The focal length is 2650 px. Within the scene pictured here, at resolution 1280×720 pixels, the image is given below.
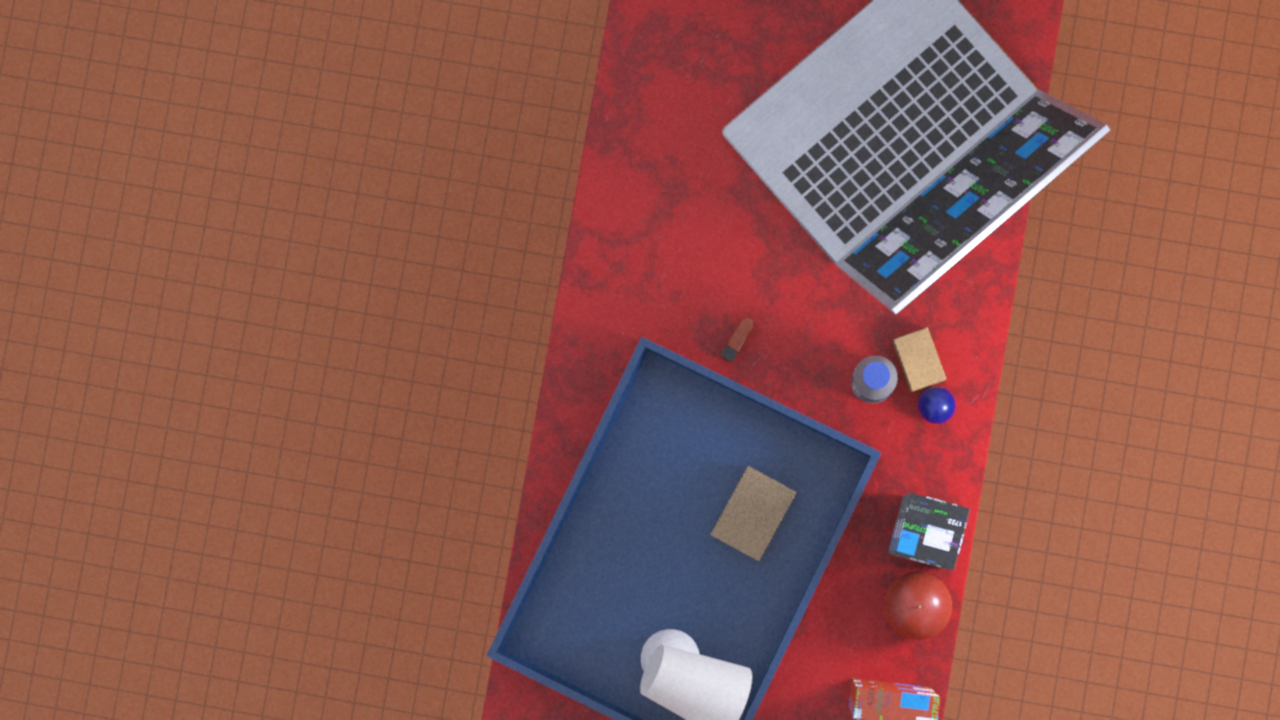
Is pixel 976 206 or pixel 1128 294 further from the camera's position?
pixel 1128 294

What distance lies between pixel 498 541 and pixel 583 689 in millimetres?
713

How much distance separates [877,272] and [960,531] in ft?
1.034

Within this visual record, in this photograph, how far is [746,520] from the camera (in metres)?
3.013

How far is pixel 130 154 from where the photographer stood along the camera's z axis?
3.796 metres

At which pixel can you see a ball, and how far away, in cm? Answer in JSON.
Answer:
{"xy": [936, 405], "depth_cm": 300.3}

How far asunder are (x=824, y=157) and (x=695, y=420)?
338 mm

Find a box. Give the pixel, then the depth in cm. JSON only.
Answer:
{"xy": [892, 701], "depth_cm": 283.7}

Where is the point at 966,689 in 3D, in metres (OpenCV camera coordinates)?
(0.454, 0.458, 3.683)

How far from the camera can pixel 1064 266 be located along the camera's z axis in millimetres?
3714

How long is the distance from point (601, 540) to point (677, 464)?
4.88 inches

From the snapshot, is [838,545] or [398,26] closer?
[838,545]

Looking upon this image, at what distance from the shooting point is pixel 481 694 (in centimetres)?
371.8

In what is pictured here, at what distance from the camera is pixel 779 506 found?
118.58 inches

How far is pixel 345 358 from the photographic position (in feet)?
12.337

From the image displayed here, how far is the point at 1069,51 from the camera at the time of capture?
3.734 metres

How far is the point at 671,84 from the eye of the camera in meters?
3.086

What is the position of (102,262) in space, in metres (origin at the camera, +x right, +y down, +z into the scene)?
(-0.769, -0.139, 3.788)
